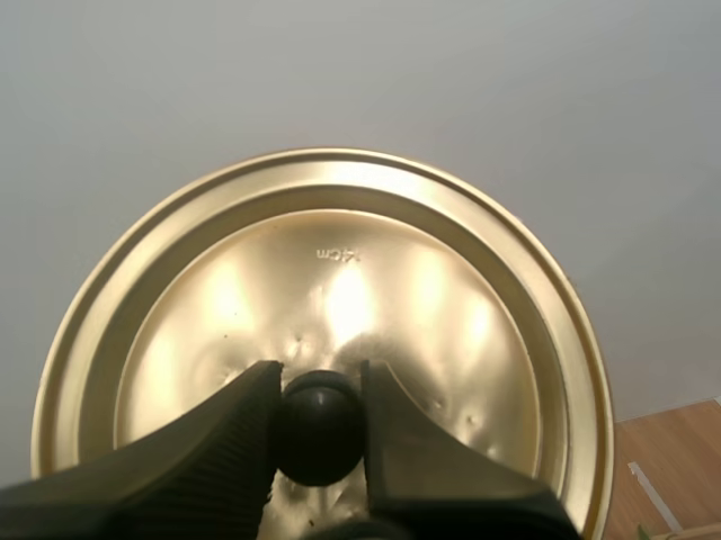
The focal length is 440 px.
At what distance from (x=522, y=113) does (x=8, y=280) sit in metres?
0.447

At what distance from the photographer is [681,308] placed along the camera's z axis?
0.509 m

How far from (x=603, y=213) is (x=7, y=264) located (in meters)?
0.527

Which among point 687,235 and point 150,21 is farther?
point 687,235

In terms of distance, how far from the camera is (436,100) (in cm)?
33.6

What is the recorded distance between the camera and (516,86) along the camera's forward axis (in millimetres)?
341

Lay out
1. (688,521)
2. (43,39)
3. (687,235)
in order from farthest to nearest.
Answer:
1. (688,521)
2. (687,235)
3. (43,39)

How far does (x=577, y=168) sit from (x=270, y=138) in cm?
26.7

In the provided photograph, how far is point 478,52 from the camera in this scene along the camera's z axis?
32.1 cm

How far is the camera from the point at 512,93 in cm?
34.4

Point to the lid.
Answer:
(327, 326)

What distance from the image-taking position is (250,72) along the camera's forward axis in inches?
11.98

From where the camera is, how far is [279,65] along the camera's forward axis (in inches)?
12.01

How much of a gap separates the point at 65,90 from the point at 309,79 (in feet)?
0.535

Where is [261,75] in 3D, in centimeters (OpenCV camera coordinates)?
(-7.5, -13.6, 30.7)

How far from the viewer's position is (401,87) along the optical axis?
1.071 feet

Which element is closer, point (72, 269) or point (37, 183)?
point (37, 183)

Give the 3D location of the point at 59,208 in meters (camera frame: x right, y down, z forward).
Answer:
(-0.239, -0.047, 0.335)
